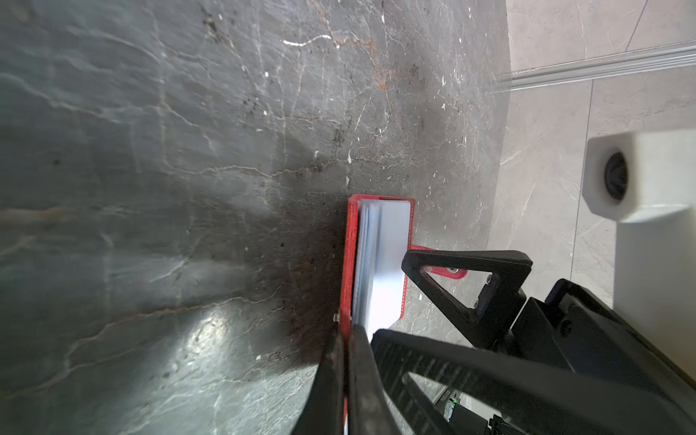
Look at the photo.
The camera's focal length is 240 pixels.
Pixel x=59, y=402 further away than pixel x=356, y=22? No.
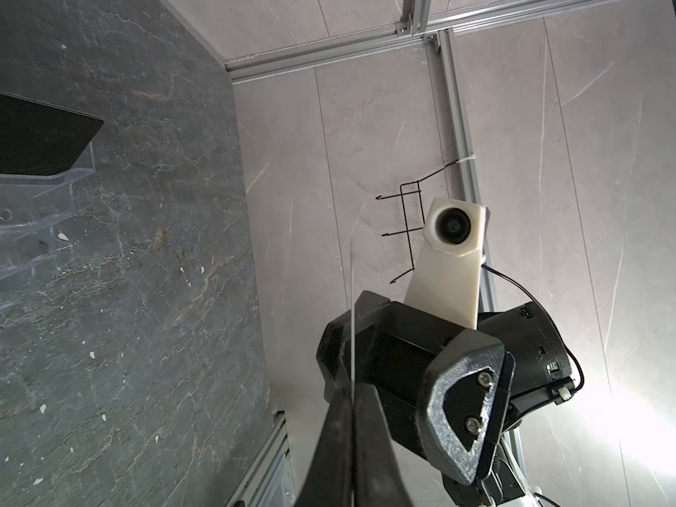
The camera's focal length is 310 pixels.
Pixel x=101, y=344 further away than pixel x=31, y=295? Yes.
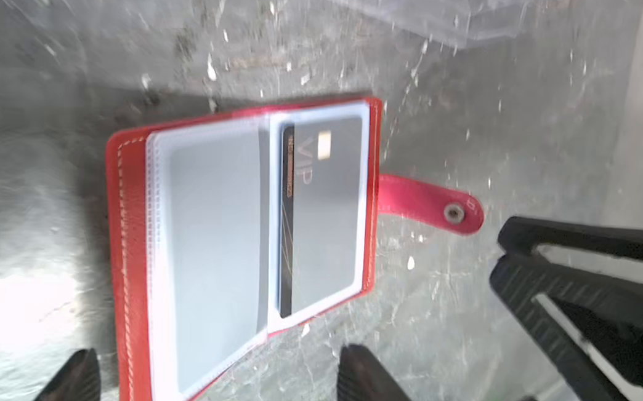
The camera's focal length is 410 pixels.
Pixel x=34, y=281 further away than pixel x=571, y=176? No.
